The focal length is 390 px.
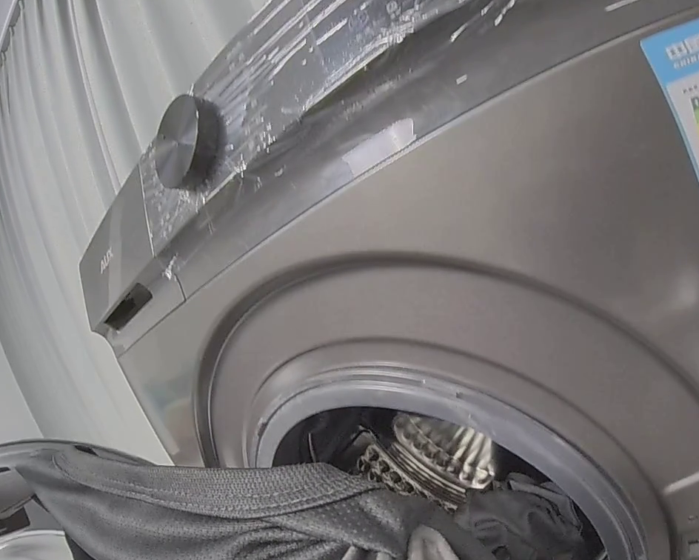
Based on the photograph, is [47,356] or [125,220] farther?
[47,356]

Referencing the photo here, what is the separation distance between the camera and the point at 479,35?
0.137 meters

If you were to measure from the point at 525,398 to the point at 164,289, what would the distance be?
0.910 feet

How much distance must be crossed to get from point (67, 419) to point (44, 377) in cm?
38.8

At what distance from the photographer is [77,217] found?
1.419 m

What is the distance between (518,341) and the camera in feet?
0.552

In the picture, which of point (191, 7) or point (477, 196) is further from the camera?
point (191, 7)

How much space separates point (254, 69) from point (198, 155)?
59 mm

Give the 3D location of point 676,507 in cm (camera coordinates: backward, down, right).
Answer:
(-13.6, 11.7, 17.1)

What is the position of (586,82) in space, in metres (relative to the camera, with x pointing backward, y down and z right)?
(-0.122, -0.077, 0.087)

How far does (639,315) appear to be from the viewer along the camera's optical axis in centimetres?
13.1

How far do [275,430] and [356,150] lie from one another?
212 millimetres

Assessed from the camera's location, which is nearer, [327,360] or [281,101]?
[281,101]

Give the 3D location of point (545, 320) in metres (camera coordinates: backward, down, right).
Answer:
(-0.157, 0.017, 0.087)

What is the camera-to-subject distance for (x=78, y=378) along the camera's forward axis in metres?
1.832

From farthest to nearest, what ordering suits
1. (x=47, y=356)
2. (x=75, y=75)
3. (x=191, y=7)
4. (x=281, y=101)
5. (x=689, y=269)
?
(x=47, y=356) → (x=75, y=75) → (x=191, y=7) → (x=281, y=101) → (x=689, y=269)

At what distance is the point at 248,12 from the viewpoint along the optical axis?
0.850 meters

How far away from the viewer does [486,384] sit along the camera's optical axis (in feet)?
0.610

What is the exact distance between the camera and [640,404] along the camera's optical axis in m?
0.140

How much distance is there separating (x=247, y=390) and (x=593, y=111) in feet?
0.955

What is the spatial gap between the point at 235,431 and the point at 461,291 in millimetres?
255

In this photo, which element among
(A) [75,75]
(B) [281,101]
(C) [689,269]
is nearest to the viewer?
(C) [689,269]

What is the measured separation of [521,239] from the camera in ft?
0.497
